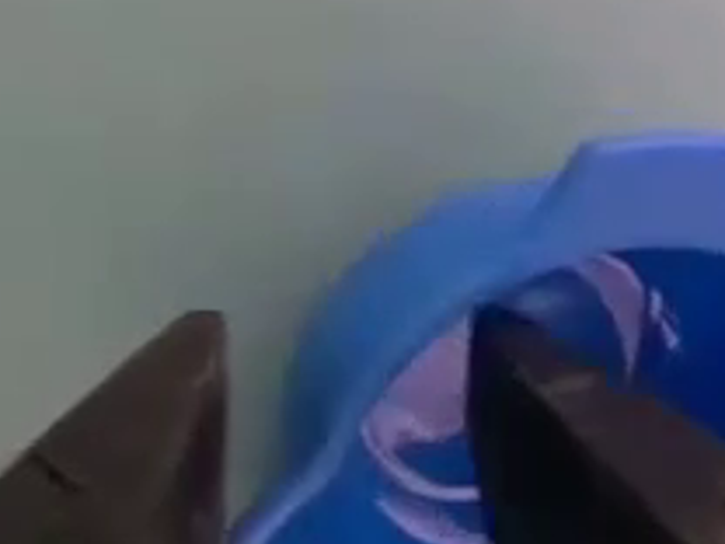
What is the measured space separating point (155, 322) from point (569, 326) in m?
0.048

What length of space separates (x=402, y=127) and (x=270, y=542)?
51 millimetres

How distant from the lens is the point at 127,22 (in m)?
0.124

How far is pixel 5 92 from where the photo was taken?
123 millimetres

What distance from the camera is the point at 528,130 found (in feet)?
0.451

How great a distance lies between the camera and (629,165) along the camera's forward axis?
105mm

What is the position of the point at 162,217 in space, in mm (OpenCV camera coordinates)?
(-23, -6, 132)

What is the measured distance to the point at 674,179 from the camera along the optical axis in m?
0.107

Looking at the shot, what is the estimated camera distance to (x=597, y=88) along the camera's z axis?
0.451 feet

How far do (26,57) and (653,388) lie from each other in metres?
0.080

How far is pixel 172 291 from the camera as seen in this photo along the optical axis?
0.135 metres

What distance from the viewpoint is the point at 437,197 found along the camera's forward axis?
13.8 cm

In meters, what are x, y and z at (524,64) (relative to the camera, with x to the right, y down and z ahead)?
(0.019, -0.024, 0.135)

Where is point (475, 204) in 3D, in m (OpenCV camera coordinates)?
(0.012, -0.008, 0.130)

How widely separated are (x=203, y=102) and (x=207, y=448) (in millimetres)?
53

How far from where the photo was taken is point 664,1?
136 millimetres
